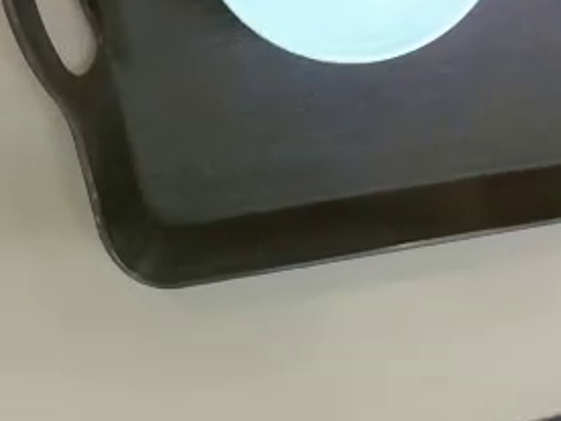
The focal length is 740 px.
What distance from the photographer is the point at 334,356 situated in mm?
390

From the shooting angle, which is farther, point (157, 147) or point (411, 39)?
point (157, 147)

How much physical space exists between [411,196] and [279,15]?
0.417 ft

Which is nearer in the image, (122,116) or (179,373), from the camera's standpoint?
(122,116)

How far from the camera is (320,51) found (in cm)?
26.1

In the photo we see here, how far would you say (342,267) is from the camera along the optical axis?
0.367m

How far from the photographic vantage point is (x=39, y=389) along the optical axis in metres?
0.371

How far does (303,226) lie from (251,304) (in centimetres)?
5.5

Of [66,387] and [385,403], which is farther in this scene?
[385,403]

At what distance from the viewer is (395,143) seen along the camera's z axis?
13.40 inches

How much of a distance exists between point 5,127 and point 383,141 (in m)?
0.171

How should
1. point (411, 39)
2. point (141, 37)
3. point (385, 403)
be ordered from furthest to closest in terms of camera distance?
1. point (385, 403)
2. point (141, 37)
3. point (411, 39)

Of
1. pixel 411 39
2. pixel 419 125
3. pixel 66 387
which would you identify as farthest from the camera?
pixel 66 387

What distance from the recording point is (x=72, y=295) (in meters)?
0.350

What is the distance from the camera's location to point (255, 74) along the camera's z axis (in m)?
0.317

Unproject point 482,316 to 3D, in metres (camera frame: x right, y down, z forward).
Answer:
(0.112, 0.056, 0.394)

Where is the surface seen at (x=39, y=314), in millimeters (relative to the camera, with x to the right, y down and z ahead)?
(-120, 51, 352)

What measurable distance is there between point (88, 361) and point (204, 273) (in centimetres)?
9.1

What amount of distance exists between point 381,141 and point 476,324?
126 mm

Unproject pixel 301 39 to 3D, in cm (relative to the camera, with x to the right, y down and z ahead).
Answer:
(0.8, -6.1, 25.9)

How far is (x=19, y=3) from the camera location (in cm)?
25.5

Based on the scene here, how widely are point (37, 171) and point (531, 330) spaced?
0.921ft

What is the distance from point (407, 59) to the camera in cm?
32.4
